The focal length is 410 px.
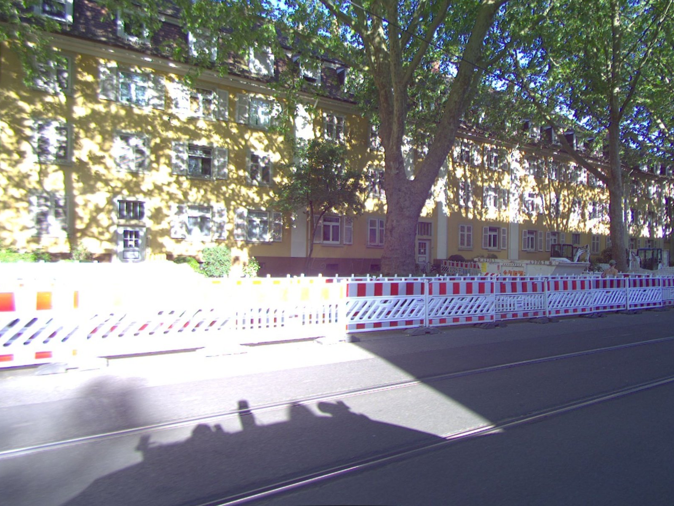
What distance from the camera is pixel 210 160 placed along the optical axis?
2123 centimetres

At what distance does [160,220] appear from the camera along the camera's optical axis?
20.1m

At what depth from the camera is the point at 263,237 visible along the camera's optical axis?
2249 cm

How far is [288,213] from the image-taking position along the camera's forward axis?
76.1ft

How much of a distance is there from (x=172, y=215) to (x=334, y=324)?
48.9 ft

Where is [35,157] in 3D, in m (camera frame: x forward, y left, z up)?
(17.65, 12.54, 3.82)

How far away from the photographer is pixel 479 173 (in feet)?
100

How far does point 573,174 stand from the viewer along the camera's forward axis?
37.0 meters

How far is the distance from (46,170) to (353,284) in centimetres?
1652

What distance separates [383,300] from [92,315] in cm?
608

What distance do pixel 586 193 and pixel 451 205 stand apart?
55.4ft

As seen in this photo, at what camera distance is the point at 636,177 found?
42.4 meters

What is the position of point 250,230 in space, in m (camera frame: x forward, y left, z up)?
(22.55, 4.66, 1.19)

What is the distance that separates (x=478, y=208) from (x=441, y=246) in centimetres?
472

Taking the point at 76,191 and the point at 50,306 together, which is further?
the point at 76,191

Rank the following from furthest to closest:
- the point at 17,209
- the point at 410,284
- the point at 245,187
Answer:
the point at 245,187, the point at 17,209, the point at 410,284

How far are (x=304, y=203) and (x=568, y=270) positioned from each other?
14.2 meters

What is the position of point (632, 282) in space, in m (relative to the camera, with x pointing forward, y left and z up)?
(13.08, -9.51, -0.91)

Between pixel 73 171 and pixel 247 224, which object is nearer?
pixel 73 171

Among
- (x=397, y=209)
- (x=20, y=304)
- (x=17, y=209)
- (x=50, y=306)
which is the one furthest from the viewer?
(x=17, y=209)

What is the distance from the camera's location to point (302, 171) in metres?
20.7

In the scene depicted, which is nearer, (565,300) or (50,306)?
(50,306)

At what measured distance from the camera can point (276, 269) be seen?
75.0 ft
